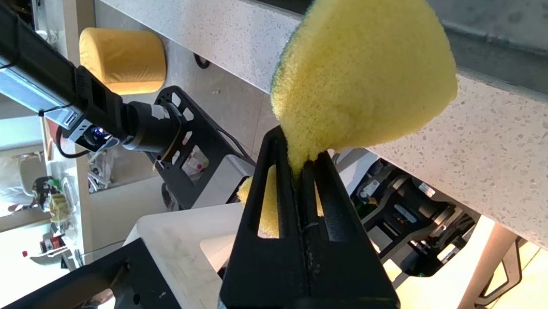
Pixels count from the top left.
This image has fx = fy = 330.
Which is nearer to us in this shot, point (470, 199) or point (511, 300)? point (470, 199)
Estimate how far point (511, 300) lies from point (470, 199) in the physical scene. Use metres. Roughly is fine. approx. 1.07 m
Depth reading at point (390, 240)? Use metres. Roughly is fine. approx. 0.97 m
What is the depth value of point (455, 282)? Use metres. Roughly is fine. approx. 0.93 m
